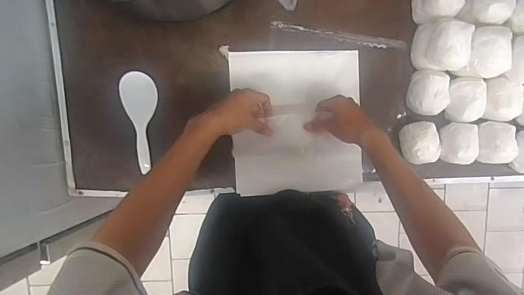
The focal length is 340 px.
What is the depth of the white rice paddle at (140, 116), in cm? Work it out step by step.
Edge pixels: (124, 73), (151, 169)
Physical size ≈ 19.0 cm
Size in the image = √((151 − 124)² + (169 − 73)²) = 100 px
Depth = focal length × physical size ÷ size in the image = 340 × 19.0 ÷ 100 = 64.6 cm
